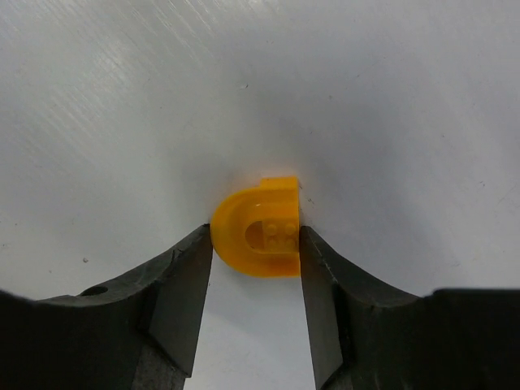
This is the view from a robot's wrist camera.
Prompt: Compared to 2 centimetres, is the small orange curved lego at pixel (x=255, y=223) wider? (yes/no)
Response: Yes

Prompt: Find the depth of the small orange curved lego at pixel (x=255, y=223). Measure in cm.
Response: Approx. 14.2 centimetres

